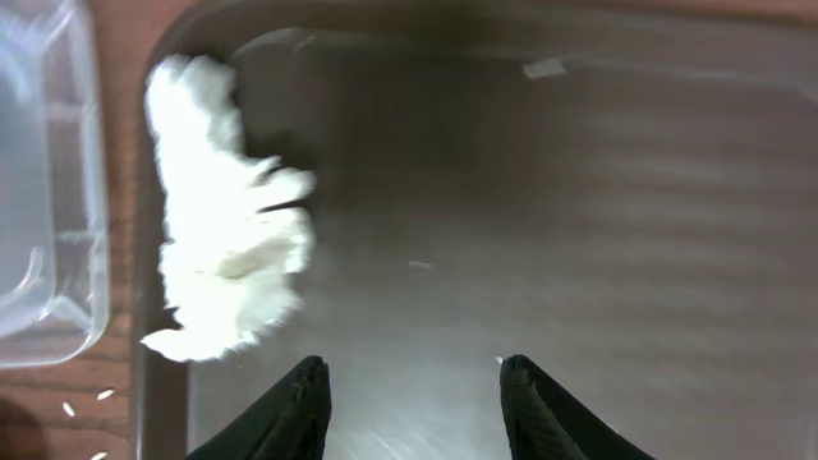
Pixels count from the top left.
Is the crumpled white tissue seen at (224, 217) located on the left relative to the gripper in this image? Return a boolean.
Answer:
True
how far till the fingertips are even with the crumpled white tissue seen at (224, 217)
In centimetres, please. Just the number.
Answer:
5.2
